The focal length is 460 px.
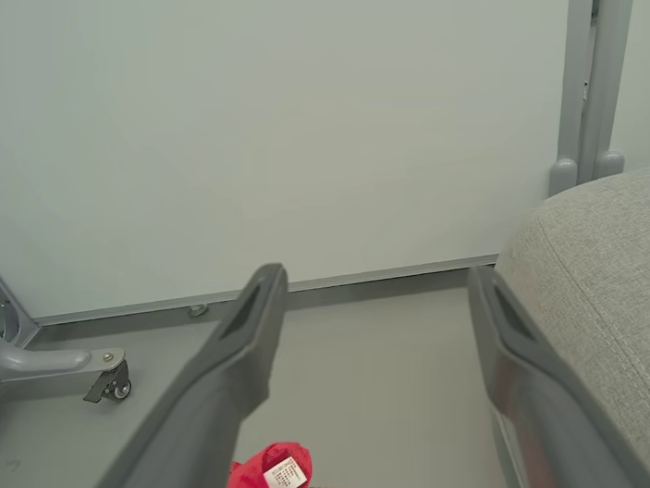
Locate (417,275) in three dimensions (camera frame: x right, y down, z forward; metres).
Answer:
(0.178, 0.061, 0.858)

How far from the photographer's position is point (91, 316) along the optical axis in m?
0.862

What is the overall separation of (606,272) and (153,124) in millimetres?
592

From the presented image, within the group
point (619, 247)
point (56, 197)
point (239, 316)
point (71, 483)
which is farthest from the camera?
point (56, 197)

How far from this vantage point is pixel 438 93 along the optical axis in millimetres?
606

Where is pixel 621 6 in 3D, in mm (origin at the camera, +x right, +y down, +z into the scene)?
(375, -301, 533)

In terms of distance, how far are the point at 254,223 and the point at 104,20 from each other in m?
0.337

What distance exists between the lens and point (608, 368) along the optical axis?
260 mm

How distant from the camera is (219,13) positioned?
56.8 centimetres

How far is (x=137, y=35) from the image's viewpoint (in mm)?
589

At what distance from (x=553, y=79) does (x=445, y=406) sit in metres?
0.471

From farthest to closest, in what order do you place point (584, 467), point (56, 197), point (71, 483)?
1. point (56, 197)
2. point (71, 483)
3. point (584, 467)

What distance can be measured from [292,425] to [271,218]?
1.022 ft

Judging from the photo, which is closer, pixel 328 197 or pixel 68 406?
pixel 328 197

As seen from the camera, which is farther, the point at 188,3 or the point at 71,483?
the point at 71,483

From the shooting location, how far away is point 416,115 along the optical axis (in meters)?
0.625

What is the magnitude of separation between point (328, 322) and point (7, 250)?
1.813 feet

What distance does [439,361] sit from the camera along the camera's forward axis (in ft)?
2.219

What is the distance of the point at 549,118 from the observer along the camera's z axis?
0.615m

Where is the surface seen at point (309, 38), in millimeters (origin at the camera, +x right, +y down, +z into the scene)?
(-20, -263, 579)

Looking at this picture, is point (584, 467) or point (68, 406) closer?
point (584, 467)

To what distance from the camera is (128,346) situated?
0.876 metres

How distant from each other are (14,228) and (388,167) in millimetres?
610
